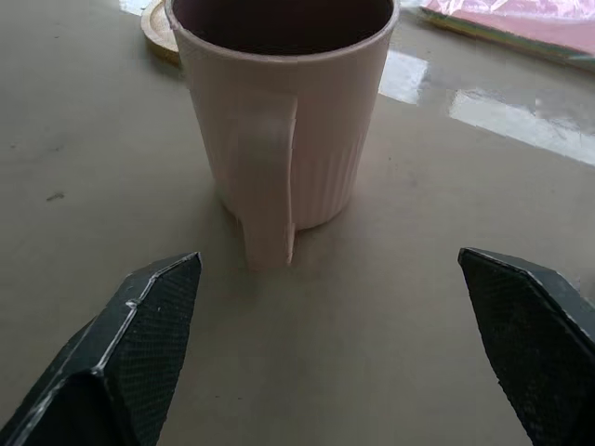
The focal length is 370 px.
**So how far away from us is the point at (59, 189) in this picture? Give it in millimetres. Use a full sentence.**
The point at (59, 189) lies at roughly 198 mm from the camera.

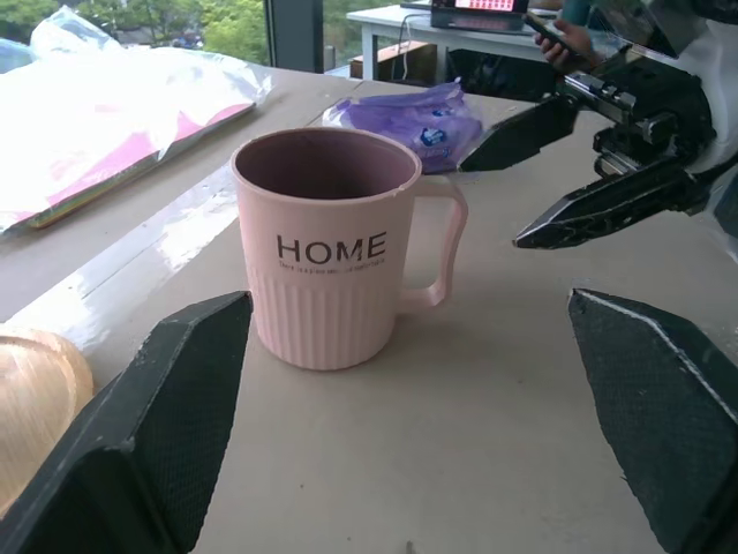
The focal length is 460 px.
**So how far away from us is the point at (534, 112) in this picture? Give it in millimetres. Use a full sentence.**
The point at (534, 112) lies at roughly 248 mm from the camera.

